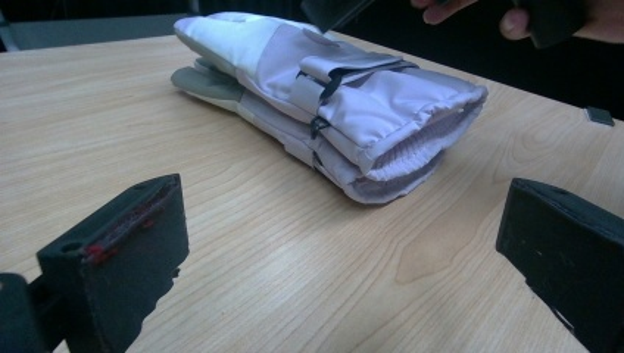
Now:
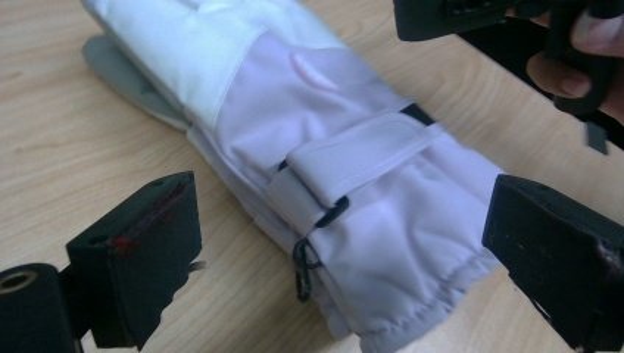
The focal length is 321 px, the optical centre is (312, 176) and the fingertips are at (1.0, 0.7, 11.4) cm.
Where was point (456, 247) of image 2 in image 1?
[423, 101]
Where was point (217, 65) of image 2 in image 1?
[256, 40]
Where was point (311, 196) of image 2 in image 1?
[316, 82]
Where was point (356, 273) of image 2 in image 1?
[351, 113]
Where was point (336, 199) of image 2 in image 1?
[329, 70]
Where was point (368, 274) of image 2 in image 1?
[360, 112]
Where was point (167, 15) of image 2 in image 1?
[225, 25]
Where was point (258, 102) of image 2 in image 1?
[283, 54]
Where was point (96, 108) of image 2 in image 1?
[177, 107]
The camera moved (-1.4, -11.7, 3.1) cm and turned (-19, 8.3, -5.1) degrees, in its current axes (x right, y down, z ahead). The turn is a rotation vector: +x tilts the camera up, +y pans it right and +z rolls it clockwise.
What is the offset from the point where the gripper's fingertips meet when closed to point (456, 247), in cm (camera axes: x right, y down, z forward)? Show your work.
Match in image 1: (423, 101)
Lens distortion: small
Without the rotation = (423, 101) rotated by (19, -8.3, 5.1) degrees = (396, -9)
Disparity in y = -9 - 247 = -256 px
Pixels from centre = -9 - 176 = -185 px
Depth = (focal length * move down - pixels from centre * move ahead) / disparity = (321 * (-11.7) - (-185) * 3.1) / (-256) = (-3755.7 - (-573.5)) / (-256) = -3182.2 / (-256) = 12.4 cm
Right of the camera = (x - centre x) * depth / focal length = (456 - 312) * 12.4 / 321 = 5.6 cm
Down from the camera = (y - centre y) * depth / focal length = (247 - 176) * 12.4 / 321 = 2.7 cm
From the fingertips = (right, down, depth) - fingertips = (5.6, 2.7, 12.4) - (1.0, 0.7, 11.4) = (4.6, 2.0, 1.0) cm
Between the fingers? no
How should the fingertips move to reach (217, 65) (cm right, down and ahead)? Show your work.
Match in image 1: (256, 40)
Lens distortion: small
Without the rotation = (256, 40) rotated by (19, -8.3, 5.1) degrees = (207, -131)
Disparity in y = -131 - 65 = -196 px
Pixels from centre = -131 - 176 = -307 px
Depth = (focal length * move down - pixels from centre * move ahead) / disparity = (321 * (-11.7) - (-307) * 3.1) / (-196) = (-3755.7 - (-951.7)) / (-196) = -2804 / (-196) = 14.3 cm
Right of the camera = (x - centre x) * depth / focal length = (217 - 312) * 14.3 / 321 = -4.2 cm
Down from the camera = (y - centre y) * depth / focal length = (65 - 176) * 14.3 / 321 = -4.9 cm
From the fingertips = (right, down, depth) - fingertips = (-4.2, -4.9, 14.3) - (1.0, 0.7, 11.4) = (-5.2, -5.6, 2.9) cm
Between the fingers? no
